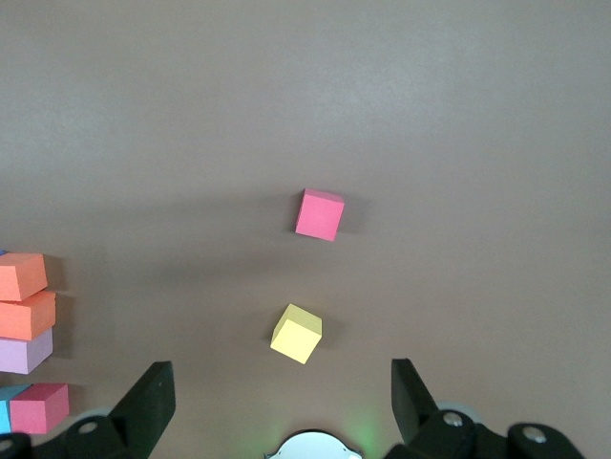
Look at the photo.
> Moving the purple block seen at <20, 356> horizontally to reach the pink block seen at <321, 210>: right or left?
right
> Across the image, toward the yellow block seen at <298, 332>, which way does the purple block seen at <20, 356> need to go? Left or right?
right
> Hey, how would you shift the orange block seen at <22, 270> so it ends up where the purple block seen at <20, 356> is? Use the camera's left/right, up/down and forward/back. Answer in cm.
left 2.2 / down 14.6 / forward 2.5
> The direction from the pink block seen at <321, 210> to the yellow block seen at <298, 332> in the image: down or up?
down
> Is the 10 cm opening of the gripper too small for the pink block seen at <321, 210>? (Y/N)
N
> Is the yellow block seen at <298, 332> too wide for a parallel gripper with a 4.1 cm stroke? (Y/N)
Y
